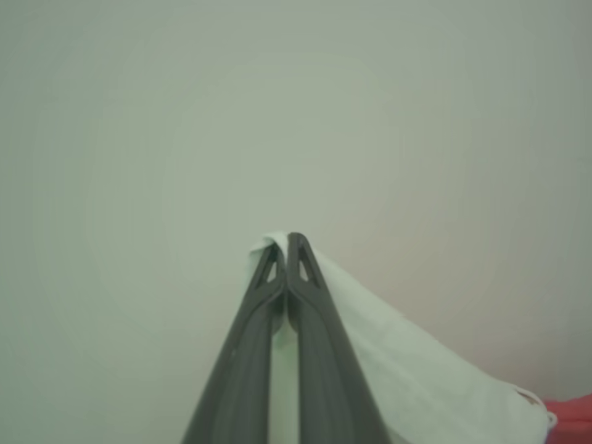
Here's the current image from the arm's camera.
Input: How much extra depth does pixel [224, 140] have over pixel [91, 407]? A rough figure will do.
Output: 0.08 meters
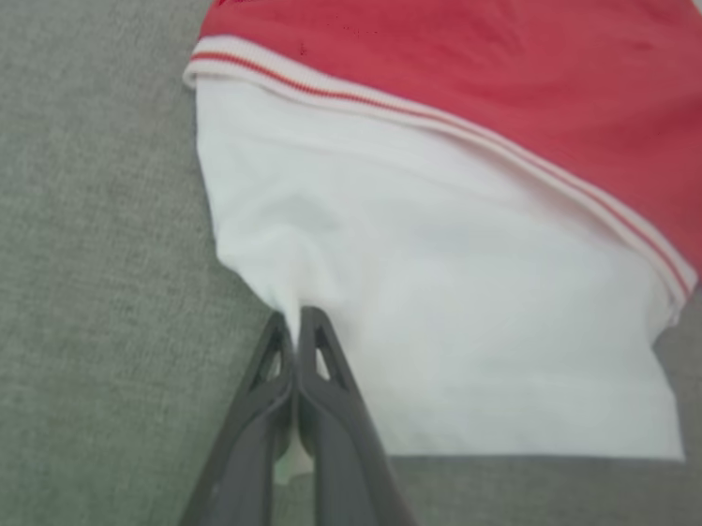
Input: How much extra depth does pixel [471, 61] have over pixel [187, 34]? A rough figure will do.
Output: 0.03 meters
